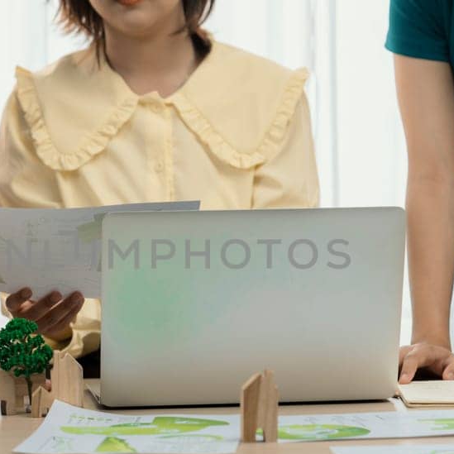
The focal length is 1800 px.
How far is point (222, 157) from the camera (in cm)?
250.2
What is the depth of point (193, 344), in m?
1.826
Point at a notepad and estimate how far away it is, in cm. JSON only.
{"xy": [441, 394], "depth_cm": 193.1}
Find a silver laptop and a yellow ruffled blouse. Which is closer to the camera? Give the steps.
Silver laptop: pixel (251, 303), depth ≈ 180.9 cm
Yellow ruffled blouse: pixel (155, 143), depth ≈ 250.3 cm
Comparison: 180.9 < 250.3
Closer: silver laptop
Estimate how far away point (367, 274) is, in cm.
180.6
